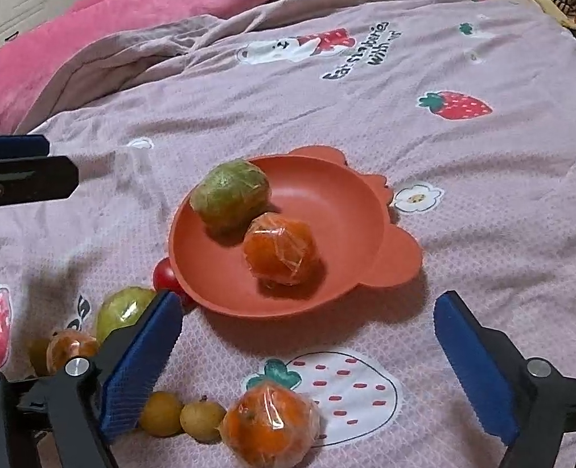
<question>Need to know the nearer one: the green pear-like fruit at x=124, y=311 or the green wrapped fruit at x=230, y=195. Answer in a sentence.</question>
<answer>Of the green pear-like fruit at x=124, y=311 and the green wrapped fruit at x=230, y=195, the shallower in depth is the green pear-like fruit.</answer>
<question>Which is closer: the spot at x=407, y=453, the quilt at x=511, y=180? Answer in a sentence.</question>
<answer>In this photo, of the spot at x=407, y=453 and the quilt at x=511, y=180, the one closer to the camera is the spot at x=407, y=453.</answer>
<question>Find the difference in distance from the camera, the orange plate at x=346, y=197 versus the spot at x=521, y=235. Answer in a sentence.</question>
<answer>The difference in camera distance, the orange plate at x=346, y=197 minus the spot at x=521, y=235, is 5.4 cm.</answer>
